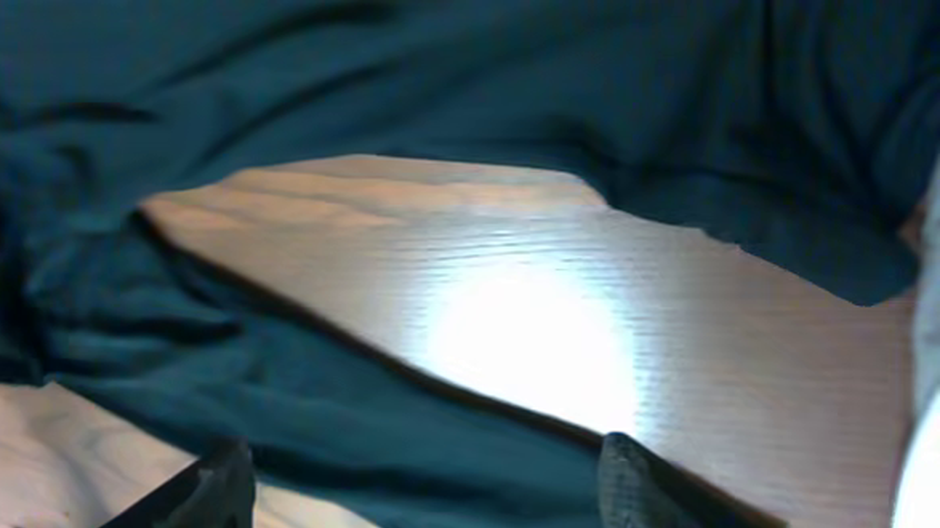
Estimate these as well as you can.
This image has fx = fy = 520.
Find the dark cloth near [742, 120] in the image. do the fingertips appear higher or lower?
lower
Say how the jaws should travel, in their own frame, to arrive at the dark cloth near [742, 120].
130 mm right, 45 mm up and 149 mm forward
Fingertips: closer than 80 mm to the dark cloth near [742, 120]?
nope
